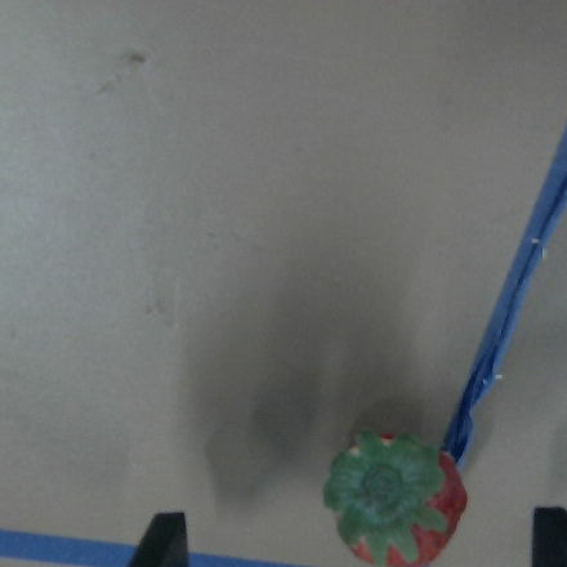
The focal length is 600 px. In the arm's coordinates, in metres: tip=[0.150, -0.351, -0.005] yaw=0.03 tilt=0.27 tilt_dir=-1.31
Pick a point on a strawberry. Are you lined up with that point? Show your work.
Strawberry: pixel (396, 495)
Where the gripper would land: (355, 518)
Offset right in the picture ≈ 0.005 m
Offset up in the picture ≈ 0.027 m
Picture right, in the arm's axes = (cos(yaw), sin(yaw)) = (cos(0.03), sin(0.03)) = (1.000, 0.030)
Picture up, in the arm's axes = (-sin(yaw), cos(yaw)) = (-0.030, 1.000)
Move = offset right × picture right + offset up × picture up = 0.005 × (1.000, 0.030) + 0.027 × (-0.030, 1.000) = (0.004, 0.027) m
Target = tip + move = (0.150, -0.351) + (0.004, 0.027) = (0.154, -0.324) m
Length of the move = √(0.004² + 0.027²) = 0.027 m
Lined up (within 0.02 m)? 0.027 ≥ 0.02, so no
